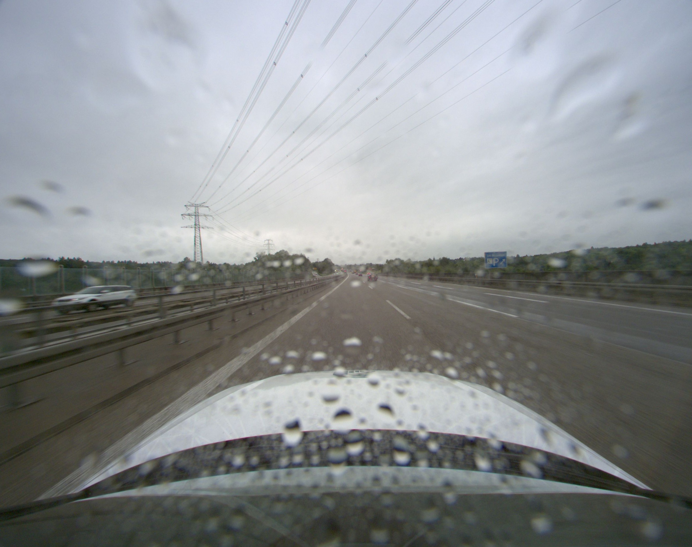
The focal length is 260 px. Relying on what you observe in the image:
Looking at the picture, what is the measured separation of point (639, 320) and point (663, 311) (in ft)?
9.39

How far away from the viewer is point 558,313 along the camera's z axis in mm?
9272

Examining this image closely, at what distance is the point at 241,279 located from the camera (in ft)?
192

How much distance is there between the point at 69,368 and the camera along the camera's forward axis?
315 cm

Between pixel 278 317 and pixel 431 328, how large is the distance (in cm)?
545

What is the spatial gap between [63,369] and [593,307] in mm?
15411

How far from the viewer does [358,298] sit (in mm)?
16832

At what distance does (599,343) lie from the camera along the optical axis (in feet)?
18.0

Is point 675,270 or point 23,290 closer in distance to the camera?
point 675,270

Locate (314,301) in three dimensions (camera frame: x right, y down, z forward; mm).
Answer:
(-2126, 1716, 15321)

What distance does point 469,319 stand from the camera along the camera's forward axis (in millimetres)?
8469

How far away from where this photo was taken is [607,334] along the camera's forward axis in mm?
6194

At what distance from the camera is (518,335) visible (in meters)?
6.18

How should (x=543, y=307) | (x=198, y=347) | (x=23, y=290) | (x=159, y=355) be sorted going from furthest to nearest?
1. (x=23, y=290)
2. (x=543, y=307)
3. (x=198, y=347)
4. (x=159, y=355)

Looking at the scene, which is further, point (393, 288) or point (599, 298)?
point (393, 288)

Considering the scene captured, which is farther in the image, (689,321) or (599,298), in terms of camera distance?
(599,298)

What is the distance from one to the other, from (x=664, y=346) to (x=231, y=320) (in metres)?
10.7

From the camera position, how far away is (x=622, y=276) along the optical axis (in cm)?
1478

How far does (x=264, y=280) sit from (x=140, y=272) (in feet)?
142

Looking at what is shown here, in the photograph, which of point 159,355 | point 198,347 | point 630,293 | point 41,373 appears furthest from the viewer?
point 630,293

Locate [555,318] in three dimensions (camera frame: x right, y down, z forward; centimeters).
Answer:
(661, 148, 836)

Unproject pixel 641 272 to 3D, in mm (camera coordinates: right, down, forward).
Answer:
(15491, 7, 13802)

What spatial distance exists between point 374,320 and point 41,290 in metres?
28.6
